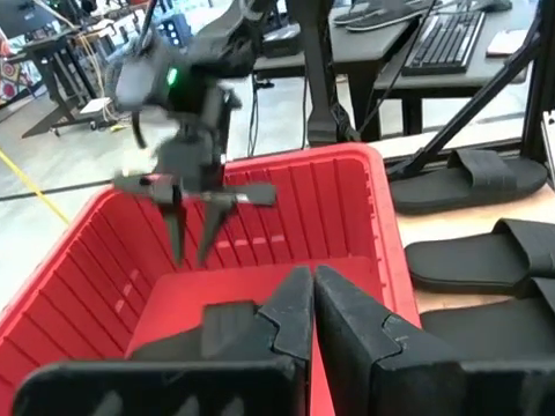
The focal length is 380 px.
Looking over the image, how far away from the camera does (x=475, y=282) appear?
0.514 meters

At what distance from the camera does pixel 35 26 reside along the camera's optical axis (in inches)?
144.13

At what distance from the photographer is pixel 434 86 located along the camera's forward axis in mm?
980

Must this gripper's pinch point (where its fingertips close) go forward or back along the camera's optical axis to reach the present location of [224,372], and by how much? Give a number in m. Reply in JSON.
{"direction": "back", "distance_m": 0.074}

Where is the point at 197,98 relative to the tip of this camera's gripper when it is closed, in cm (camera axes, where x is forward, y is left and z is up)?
(29.9, 9.7, 13.9)

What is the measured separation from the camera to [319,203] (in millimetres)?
573

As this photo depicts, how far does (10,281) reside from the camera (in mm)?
2257

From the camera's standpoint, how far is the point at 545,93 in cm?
65.1

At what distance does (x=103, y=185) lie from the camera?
117.95 inches

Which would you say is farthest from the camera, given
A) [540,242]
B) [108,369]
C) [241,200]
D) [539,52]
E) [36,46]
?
[36,46]

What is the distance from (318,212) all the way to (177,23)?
5.908m

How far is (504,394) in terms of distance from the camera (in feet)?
0.120

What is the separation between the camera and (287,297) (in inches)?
3.24

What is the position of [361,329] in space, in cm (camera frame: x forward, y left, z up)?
(6.8, -1.5, -2.2)

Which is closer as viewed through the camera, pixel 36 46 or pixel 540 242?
pixel 540 242

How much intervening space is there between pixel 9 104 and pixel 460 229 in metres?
6.869

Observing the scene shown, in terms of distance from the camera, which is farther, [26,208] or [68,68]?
[68,68]

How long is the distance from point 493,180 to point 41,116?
18.781 ft

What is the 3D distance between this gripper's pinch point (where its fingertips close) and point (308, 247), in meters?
0.525

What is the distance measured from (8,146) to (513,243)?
5311 mm

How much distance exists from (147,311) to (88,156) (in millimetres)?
3381

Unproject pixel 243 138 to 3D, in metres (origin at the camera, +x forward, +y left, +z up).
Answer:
(3.138, 0.286, 0.584)

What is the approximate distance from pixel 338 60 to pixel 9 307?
37.92 inches

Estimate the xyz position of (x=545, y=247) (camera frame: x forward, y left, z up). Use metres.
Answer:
(0.486, -0.350, -0.052)

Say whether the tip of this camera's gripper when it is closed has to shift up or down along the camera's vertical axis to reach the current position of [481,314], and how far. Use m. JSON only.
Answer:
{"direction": "down", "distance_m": 0.115}

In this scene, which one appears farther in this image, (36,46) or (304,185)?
(36,46)

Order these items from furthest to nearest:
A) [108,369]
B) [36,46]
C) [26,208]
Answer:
[36,46] → [26,208] → [108,369]
